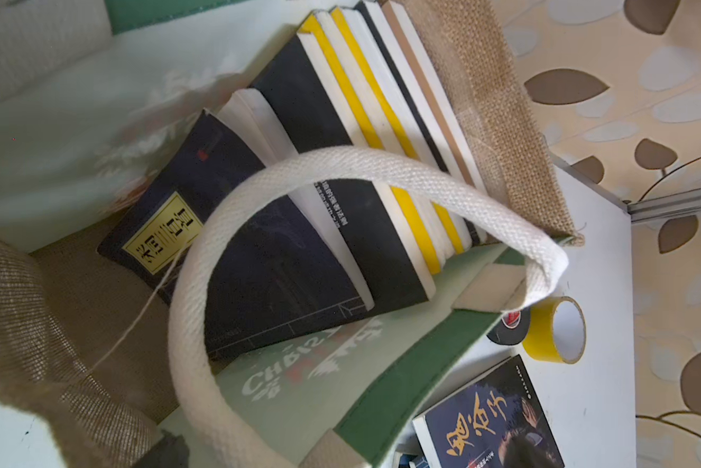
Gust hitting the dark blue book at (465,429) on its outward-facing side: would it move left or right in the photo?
Left
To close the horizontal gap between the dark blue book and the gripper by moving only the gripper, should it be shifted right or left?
Right
